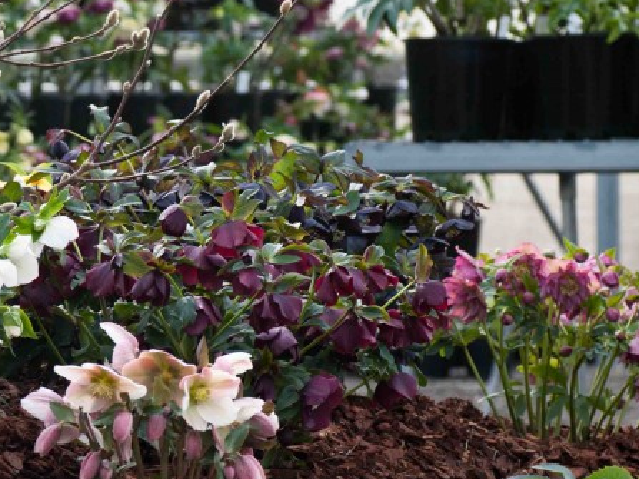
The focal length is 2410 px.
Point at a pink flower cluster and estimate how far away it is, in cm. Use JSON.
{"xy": [157, 423], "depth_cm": 194.7}
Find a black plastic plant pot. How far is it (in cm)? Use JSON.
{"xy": [463, 87], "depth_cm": 391.0}
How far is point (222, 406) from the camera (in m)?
1.920
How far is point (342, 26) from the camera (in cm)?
534.0
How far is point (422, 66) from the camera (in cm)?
394.5
